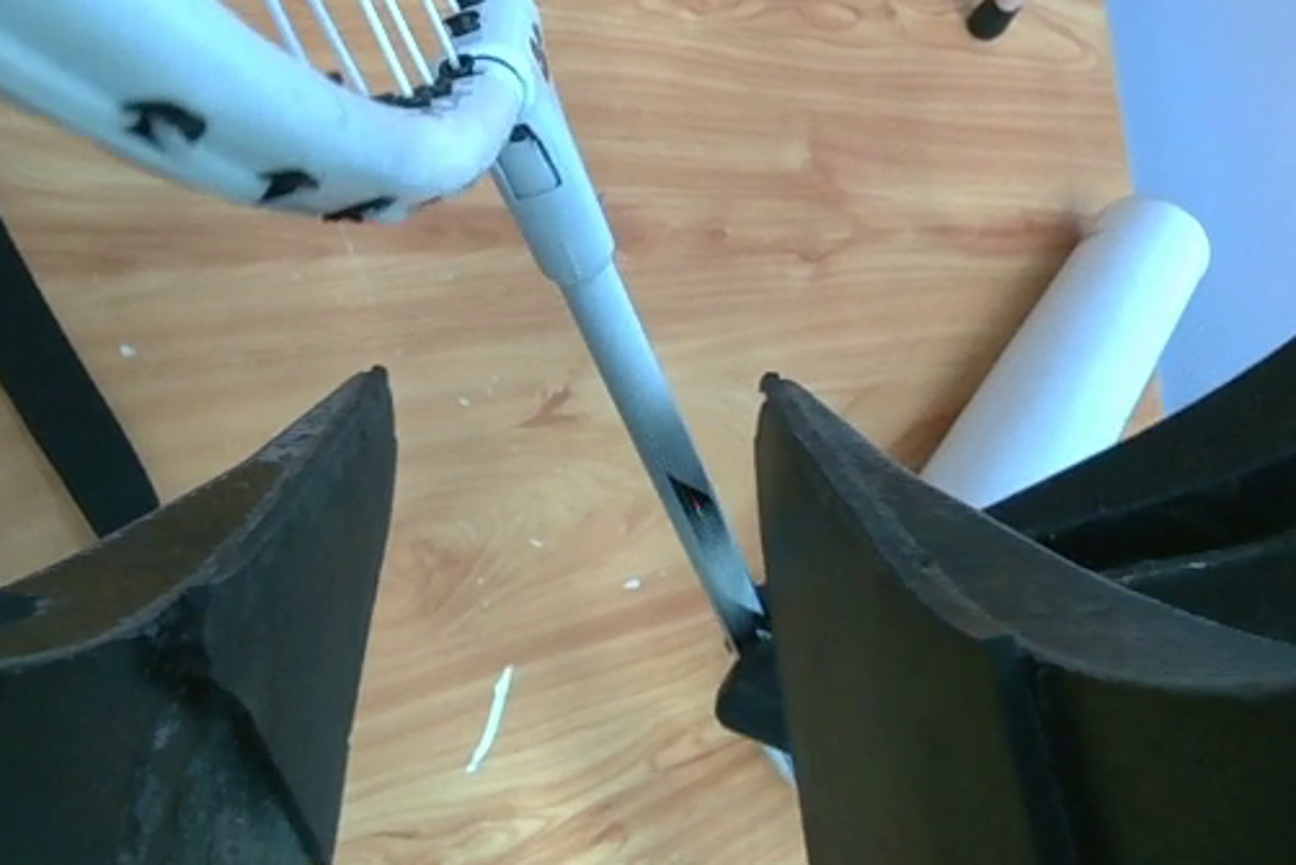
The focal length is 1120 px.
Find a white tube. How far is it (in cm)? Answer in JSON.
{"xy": [1054, 401], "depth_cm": 51.9}
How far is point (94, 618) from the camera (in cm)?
7.4
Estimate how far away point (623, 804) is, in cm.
38.0
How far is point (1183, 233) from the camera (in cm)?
61.0
